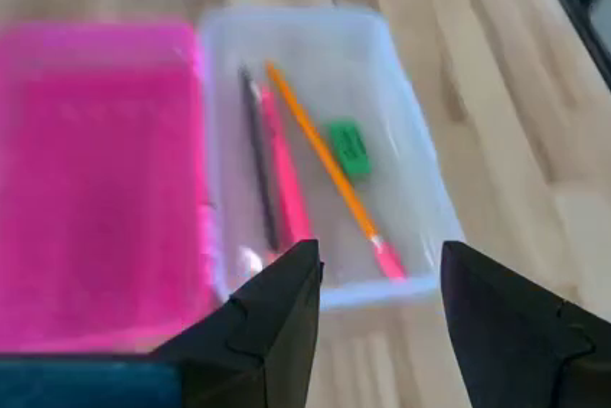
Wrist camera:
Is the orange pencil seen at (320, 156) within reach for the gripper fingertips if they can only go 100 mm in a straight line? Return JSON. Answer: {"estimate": false}
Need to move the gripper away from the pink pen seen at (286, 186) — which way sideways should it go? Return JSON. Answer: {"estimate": "right"}
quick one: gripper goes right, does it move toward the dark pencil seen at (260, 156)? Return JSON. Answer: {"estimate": false}
